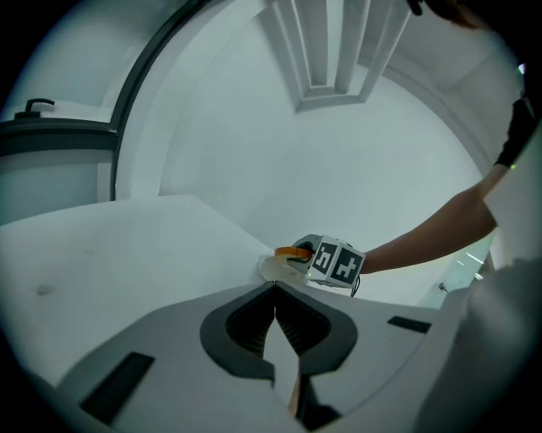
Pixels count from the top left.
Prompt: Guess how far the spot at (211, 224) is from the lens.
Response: 404 millimeters

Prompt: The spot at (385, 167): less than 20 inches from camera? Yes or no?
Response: no

